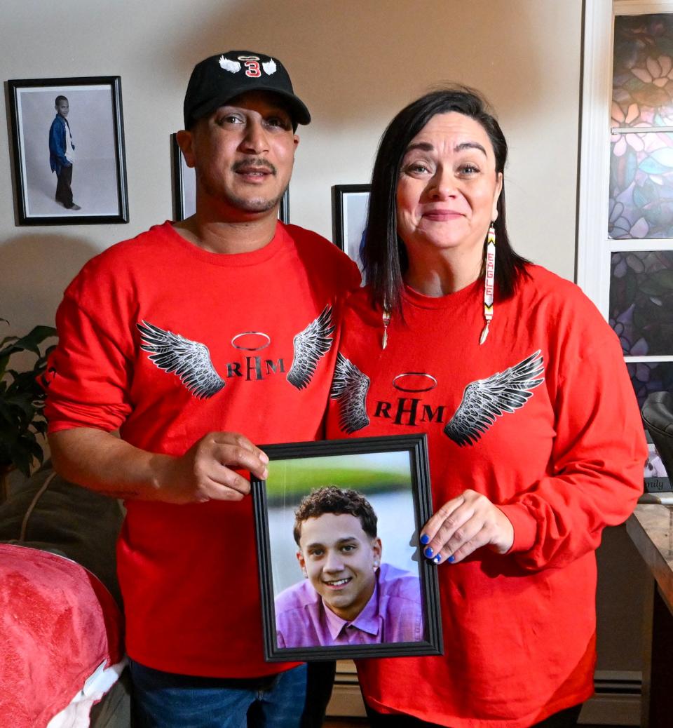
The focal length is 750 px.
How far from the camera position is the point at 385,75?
2268 millimetres

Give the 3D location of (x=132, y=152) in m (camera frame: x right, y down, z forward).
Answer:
(-0.64, -0.66, 2.36)

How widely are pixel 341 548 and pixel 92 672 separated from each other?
0.58 meters

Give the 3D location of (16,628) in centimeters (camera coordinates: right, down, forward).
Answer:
(-54, 45, 127)

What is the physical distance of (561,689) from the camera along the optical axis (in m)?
1.29

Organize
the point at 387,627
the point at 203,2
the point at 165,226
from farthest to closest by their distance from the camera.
the point at 203,2, the point at 165,226, the point at 387,627

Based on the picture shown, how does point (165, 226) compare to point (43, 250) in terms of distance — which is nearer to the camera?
point (165, 226)

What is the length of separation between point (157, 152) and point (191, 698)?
1.63 meters

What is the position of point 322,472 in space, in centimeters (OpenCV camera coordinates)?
(-2, 17, 120)

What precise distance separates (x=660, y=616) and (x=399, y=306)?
49.3 inches

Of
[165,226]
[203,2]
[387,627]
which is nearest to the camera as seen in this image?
[387,627]

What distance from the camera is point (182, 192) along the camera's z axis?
2348 mm

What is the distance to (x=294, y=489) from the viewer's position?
1207 millimetres

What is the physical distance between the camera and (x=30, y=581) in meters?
1.37

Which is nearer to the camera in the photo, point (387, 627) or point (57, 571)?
point (387, 627)

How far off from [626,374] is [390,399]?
40 centimetres

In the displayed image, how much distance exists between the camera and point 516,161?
2.28 meters

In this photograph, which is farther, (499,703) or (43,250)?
(43,250)

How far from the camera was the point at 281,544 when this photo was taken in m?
1.22

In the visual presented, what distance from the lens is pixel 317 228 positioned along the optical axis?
7.77 ft

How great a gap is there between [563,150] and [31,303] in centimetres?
175

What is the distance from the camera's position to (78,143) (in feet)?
7.78

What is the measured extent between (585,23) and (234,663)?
1981mm
